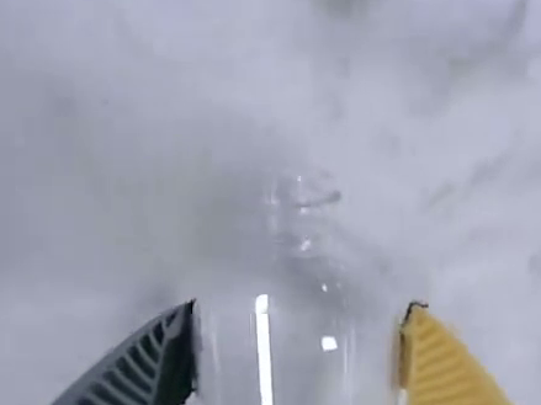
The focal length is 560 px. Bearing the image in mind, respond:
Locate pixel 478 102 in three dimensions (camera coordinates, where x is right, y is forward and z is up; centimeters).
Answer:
(4.2, 11.6, 2.0)

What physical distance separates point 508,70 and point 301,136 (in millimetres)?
43

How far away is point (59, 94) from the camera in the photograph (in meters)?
0.114

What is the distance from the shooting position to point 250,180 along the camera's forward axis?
0.121 metres

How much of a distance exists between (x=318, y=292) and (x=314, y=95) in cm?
4.5

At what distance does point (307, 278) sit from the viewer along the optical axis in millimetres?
129

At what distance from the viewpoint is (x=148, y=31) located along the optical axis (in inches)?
4.35

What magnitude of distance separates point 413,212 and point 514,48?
3.8 cm

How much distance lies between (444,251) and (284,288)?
0.037 m

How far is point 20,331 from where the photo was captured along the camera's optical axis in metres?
0.134

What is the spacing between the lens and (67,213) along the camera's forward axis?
0.123m

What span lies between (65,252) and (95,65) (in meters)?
0.043

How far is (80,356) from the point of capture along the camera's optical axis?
13.6cm

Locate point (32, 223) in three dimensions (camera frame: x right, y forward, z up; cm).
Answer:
(-5.3, 12.4, -0.5)

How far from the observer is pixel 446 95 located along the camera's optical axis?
4.55 inches

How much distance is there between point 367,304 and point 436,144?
0.040 m

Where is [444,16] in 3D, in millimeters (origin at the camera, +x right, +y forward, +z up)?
(33, 110, 35)

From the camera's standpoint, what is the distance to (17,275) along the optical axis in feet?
0.421
